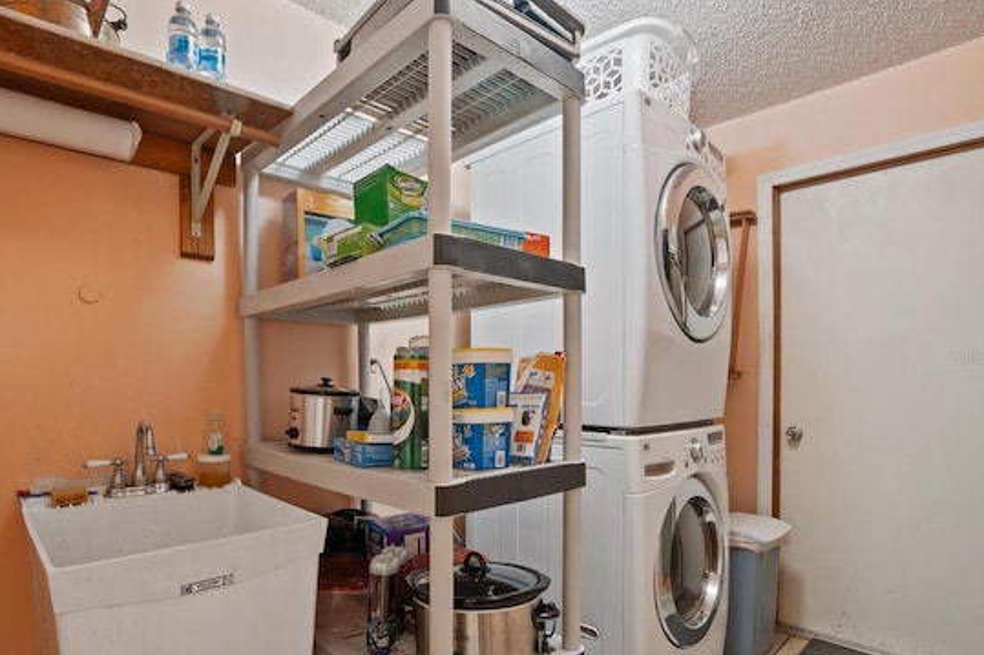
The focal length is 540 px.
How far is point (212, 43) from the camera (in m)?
1.352
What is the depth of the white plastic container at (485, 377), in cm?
113.6
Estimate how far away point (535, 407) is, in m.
1.243
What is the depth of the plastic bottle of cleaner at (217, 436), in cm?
155.4
